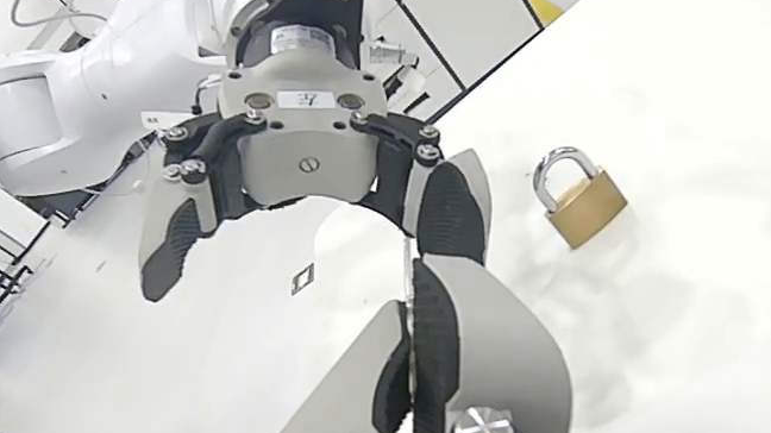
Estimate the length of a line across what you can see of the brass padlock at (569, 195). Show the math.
Real size ~ 4.2 cm
Edges: (548, 213), (602, 169)
Apparent size = sqrt((602 - 548)**2 + (213 - 169)**2) = 70 px
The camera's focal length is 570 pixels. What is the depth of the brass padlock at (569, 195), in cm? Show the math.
Distance from the camera = focal length * real size / apparent size = 570 * 4.2 / 70 = 34.2 cm
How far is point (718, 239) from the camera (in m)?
0.297
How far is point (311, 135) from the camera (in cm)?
23.1
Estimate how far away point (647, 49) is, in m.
0.445
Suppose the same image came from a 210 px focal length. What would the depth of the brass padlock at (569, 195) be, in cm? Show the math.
Distance from the camera = focal length * real size / apparent size = 210 * 4.2 / 70 = 12.6 cm
